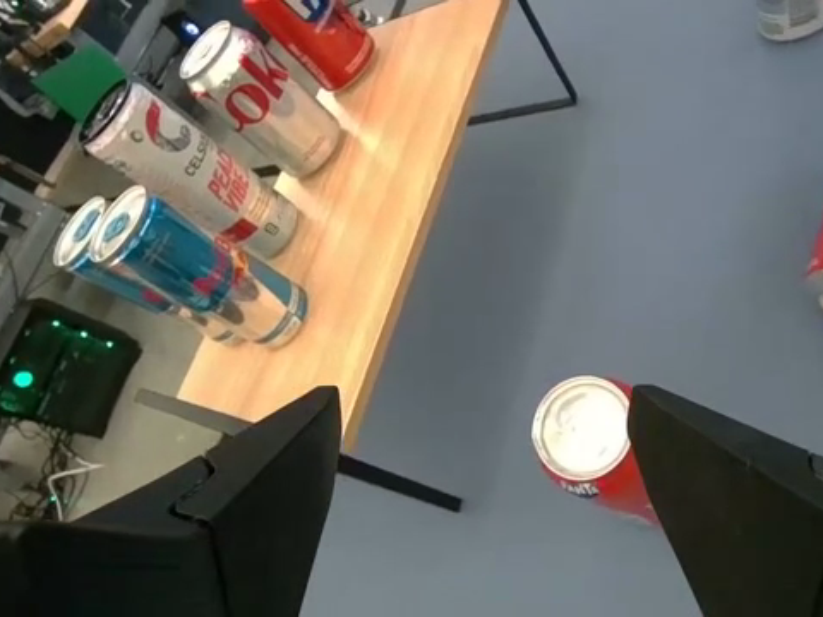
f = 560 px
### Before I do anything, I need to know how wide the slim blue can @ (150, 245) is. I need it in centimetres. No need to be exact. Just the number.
4

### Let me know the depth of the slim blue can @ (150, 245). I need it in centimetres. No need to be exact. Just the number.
28

